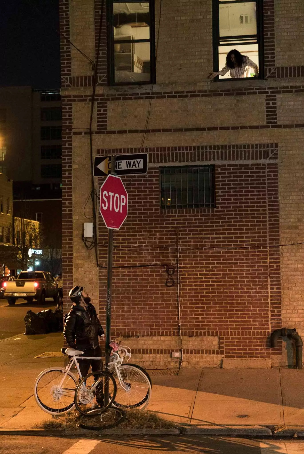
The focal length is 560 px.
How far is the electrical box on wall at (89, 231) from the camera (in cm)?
1093.0
